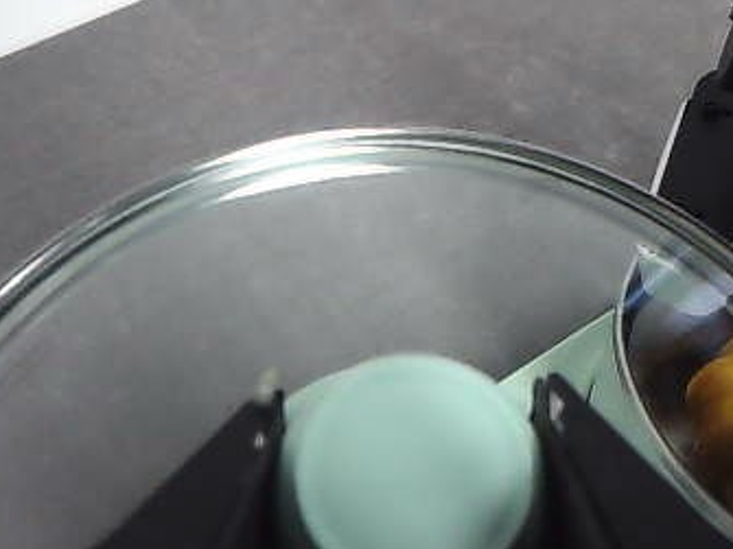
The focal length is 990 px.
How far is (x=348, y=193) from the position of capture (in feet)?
0.569

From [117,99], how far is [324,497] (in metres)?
0.534

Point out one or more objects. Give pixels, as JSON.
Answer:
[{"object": "lid", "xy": [351, 307]}]

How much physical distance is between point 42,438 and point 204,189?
0.151ft

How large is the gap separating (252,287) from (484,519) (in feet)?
0.239

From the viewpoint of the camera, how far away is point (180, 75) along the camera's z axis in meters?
0.613

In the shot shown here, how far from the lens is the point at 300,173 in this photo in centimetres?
17.2

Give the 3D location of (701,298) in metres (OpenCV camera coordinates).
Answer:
(0.056, 0.004, 0.167)

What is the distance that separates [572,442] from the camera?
0.102 metres

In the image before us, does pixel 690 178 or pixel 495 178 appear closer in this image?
pixel 495 178

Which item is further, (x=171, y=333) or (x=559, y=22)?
(x=559, y=22)

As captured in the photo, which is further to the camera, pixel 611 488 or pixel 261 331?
pixel 261 331

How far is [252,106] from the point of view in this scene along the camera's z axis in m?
0.598

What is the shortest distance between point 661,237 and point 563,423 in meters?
0.075

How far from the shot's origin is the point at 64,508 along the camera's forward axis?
0.146 meters

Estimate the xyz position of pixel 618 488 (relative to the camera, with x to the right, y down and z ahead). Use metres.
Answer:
(0.023, 0.020, 0.093)

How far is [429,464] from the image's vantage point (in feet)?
0.349

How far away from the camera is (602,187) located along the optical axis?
176 mm
